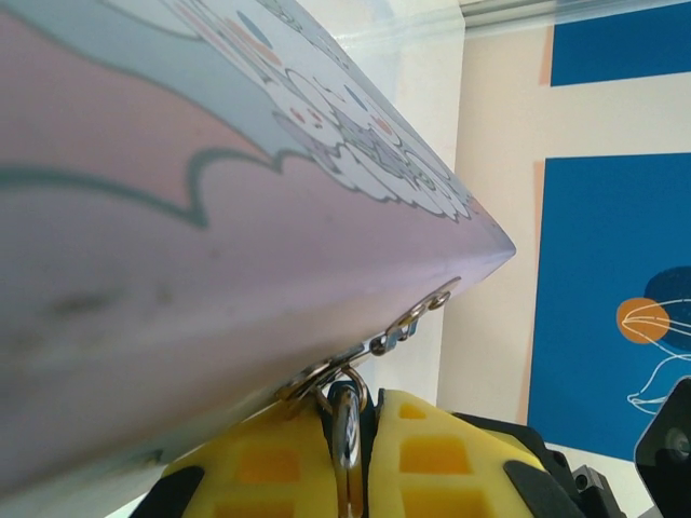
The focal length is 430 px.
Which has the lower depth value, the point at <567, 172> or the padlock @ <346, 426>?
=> the padlock @ <346, 426>
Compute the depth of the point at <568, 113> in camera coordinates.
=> 62.7 centimetres
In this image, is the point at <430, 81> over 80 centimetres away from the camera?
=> no
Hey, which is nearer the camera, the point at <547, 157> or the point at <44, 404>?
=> the point at <44, 404>
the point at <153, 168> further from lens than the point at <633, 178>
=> no
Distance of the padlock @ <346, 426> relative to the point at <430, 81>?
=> 51.7 centimetres
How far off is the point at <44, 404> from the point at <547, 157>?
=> 69.8 centimetres
